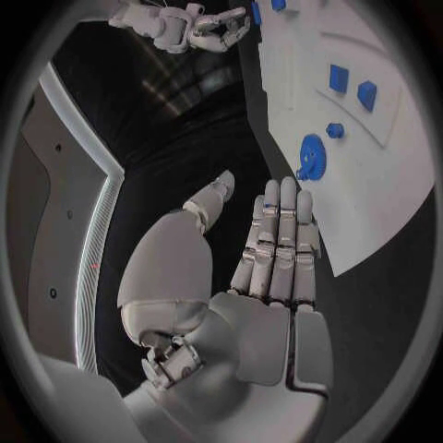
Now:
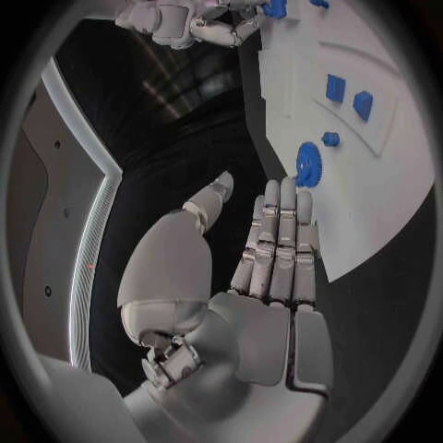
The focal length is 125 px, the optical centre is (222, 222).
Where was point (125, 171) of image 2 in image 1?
[127, 171]
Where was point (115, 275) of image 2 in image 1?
[120, 275]
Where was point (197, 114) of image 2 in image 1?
[197, 111]
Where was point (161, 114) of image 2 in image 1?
[162, 112]
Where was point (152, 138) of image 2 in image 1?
[153, 137]
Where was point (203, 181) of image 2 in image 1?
[204, 180]
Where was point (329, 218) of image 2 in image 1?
[334, 211]
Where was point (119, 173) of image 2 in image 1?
[121, 173]
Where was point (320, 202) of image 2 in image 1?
[325, 195]
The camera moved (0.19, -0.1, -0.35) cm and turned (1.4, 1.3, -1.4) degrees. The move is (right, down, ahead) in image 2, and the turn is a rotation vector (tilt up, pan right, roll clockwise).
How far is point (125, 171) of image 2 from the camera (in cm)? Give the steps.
In image 1: (127, 171)
Lens distortion: too large to triangulate
Depth ≈ 139.7 cm
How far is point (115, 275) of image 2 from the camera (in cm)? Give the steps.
In image 1: (120, 275)
Lens distortion: too large to triangulate
Depth ≈ 85.4 cm
